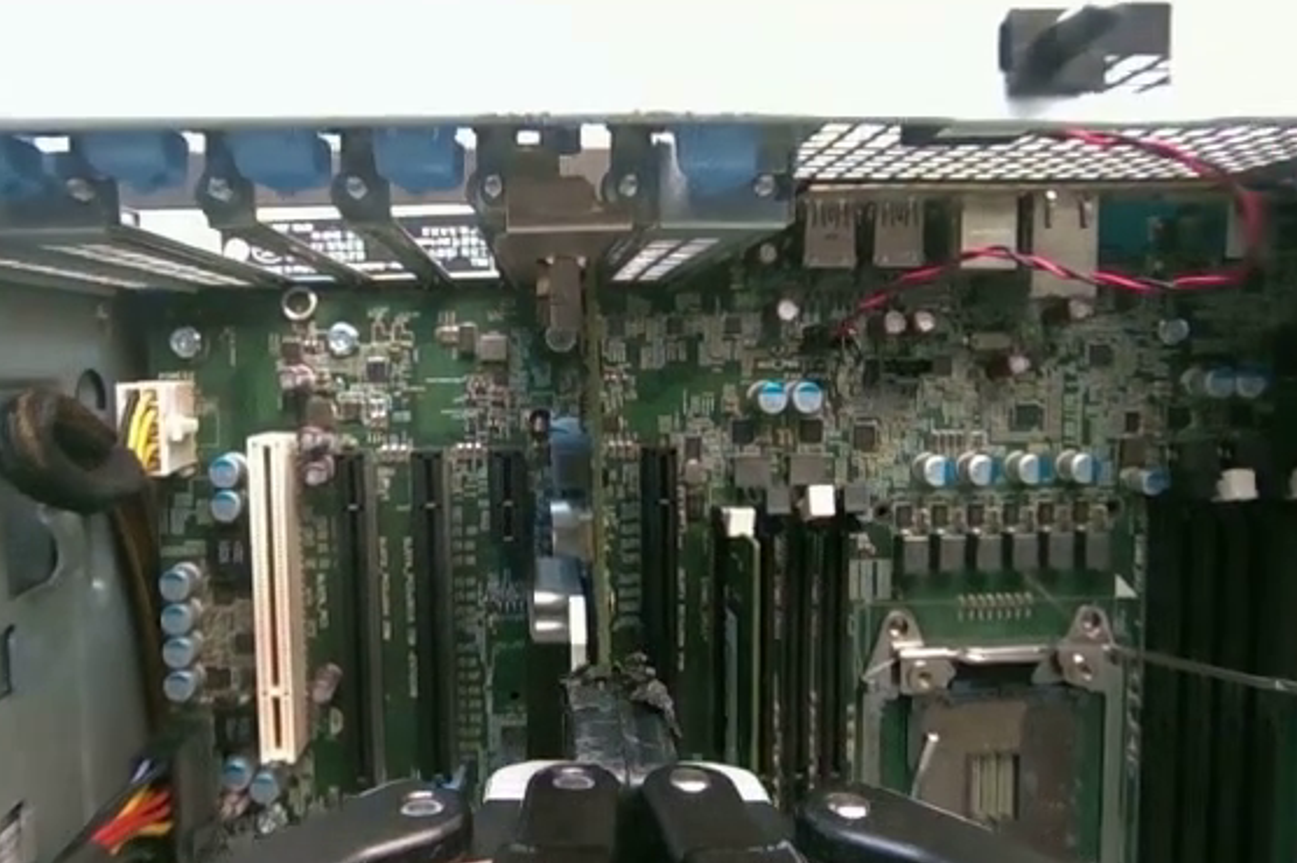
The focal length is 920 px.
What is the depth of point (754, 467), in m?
0.249
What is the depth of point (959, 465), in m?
0.253
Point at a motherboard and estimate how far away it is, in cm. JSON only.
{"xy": [838, 495], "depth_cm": 24.1}
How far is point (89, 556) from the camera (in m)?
0.228
